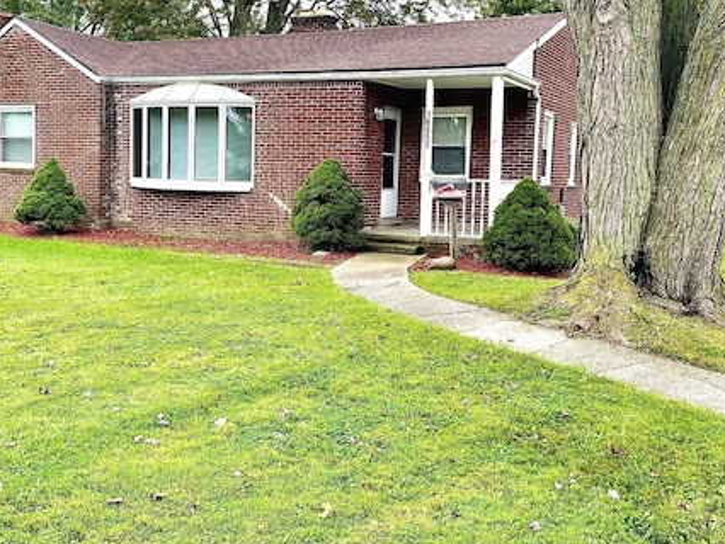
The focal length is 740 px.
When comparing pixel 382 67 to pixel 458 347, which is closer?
pixel 458 347

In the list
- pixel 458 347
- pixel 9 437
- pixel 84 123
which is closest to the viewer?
pixel 9 437

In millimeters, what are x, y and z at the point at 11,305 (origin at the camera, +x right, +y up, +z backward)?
(-3633, -344, -7548)

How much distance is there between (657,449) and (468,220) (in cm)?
913

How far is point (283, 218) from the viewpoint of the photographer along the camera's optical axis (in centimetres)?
1333

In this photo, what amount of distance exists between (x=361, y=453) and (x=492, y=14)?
2490cm

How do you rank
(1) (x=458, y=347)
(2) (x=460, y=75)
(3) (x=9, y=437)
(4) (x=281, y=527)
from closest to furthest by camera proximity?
(4) (x=281, y=527), (3) (x=9, y=437), (1) (x=458, y=347), (2) (x=460, y=75)

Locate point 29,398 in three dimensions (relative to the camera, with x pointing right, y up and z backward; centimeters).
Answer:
(-213, -81, -472)

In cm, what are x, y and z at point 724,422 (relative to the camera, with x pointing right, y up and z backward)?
(224, -93, -482)

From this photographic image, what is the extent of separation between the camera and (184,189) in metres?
14.0

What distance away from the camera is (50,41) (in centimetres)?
1466

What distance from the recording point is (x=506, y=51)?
12.2 meters

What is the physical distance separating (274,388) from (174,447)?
1170 mm

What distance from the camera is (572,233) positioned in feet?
37.0

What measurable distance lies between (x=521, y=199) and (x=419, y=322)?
4.33 metres

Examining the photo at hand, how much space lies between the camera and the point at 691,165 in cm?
718

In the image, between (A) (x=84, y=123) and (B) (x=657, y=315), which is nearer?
(B) (x=657, y=315)

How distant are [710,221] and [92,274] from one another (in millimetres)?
7254

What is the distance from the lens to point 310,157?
13003 mm

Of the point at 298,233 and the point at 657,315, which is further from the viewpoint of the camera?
the point at 298,233

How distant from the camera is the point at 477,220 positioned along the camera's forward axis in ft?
42.8

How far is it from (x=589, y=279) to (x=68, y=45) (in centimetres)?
1238

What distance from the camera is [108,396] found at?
15.8 ft
